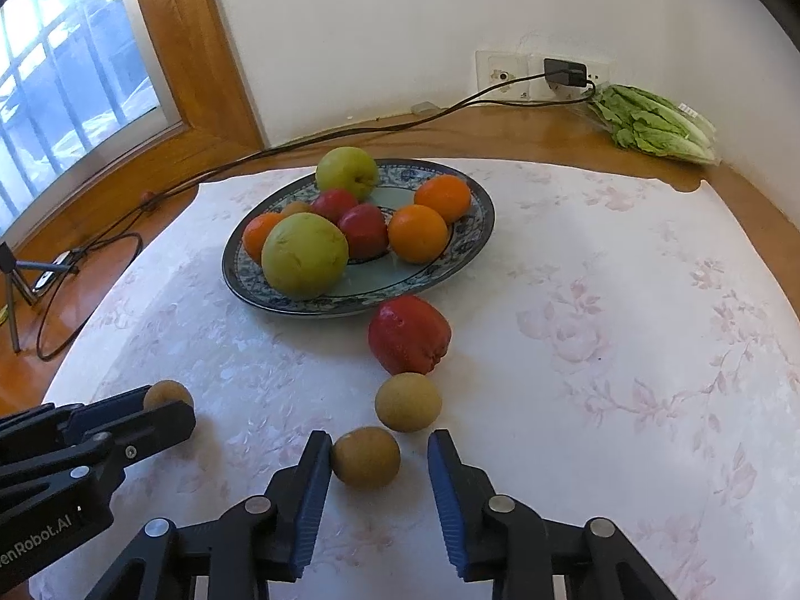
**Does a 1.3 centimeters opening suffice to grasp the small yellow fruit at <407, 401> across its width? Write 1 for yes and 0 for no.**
0

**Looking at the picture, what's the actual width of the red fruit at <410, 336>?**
approx. 3.3 centimeters

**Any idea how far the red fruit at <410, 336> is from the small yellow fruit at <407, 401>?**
approx. 2.6 centimeters

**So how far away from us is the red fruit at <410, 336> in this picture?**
approx. 13.2 centimeters

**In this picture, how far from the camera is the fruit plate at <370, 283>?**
approx. 18.4 centimeters

